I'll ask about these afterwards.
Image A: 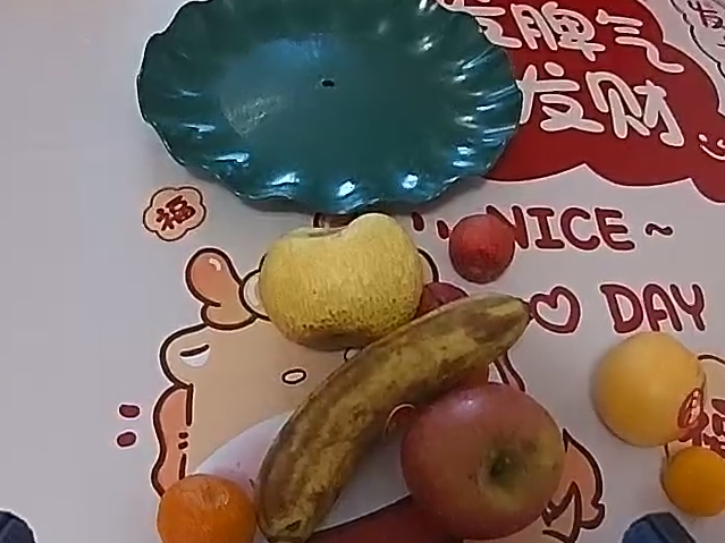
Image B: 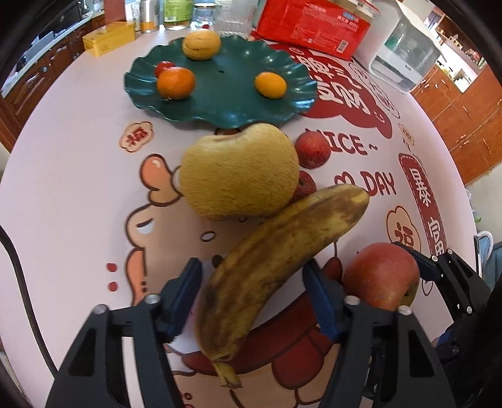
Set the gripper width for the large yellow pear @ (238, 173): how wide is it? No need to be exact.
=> 2 inches
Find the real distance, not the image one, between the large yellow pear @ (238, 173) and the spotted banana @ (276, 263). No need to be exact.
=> 2 inches
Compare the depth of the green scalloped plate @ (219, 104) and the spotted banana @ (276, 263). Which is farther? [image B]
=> The green scalloped plate
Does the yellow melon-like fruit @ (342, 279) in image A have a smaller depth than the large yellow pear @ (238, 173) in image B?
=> No
